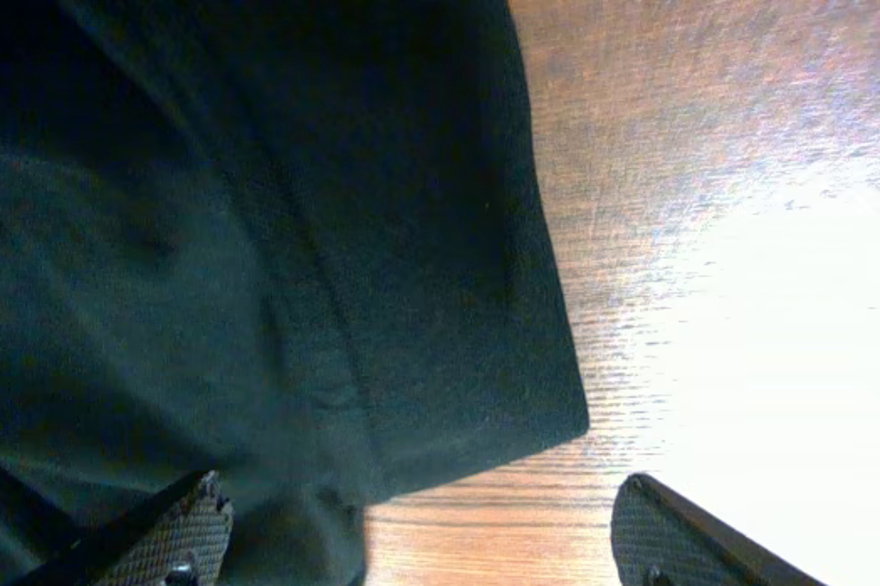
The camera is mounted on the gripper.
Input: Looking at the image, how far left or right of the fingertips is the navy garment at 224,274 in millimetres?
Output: left: 51
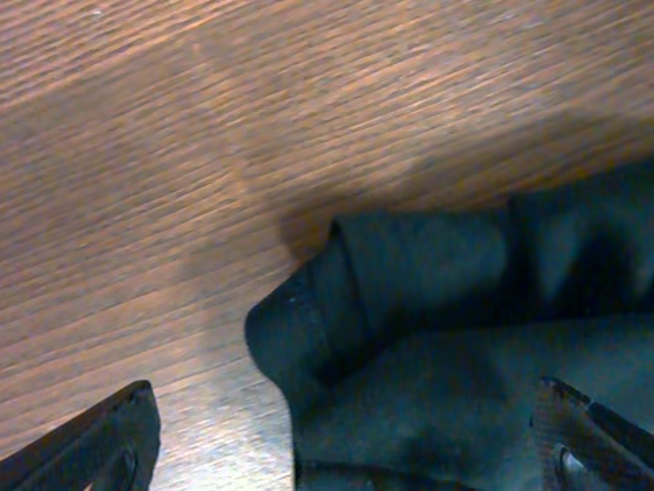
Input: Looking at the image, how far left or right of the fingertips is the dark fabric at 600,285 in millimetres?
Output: right: 80
